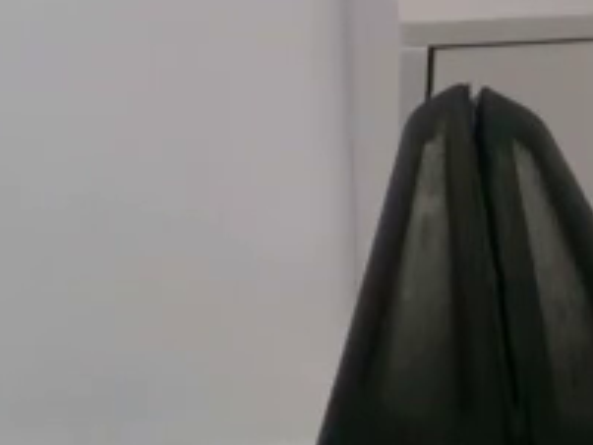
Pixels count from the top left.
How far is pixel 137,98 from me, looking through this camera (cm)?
roughly 63.1 cm
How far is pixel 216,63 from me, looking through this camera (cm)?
roughly 61.5 cm
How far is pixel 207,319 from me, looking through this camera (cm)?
roughly 78.3 cm
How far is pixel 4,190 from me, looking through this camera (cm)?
roughly 68.0 cm
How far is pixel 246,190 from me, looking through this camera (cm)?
roughly 68.8 cm
